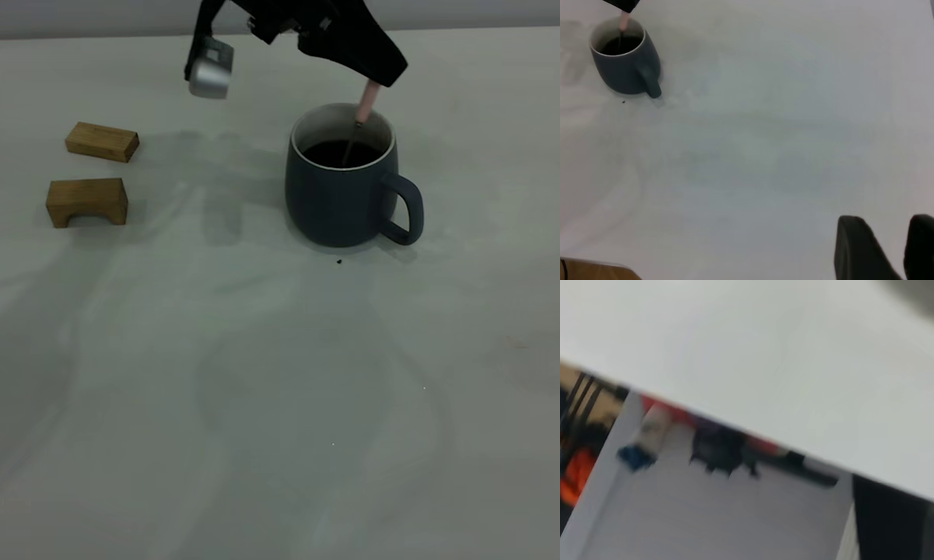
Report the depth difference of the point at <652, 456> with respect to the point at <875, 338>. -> It's 1183mm deeper.
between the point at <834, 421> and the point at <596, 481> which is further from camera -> I think the point at <596, 481>.
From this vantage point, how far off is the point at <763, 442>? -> I'd say 1409mm.
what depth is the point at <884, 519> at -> It's about 1199mm away.
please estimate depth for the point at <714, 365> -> The camera is 499mm from the point at <714, 365>.
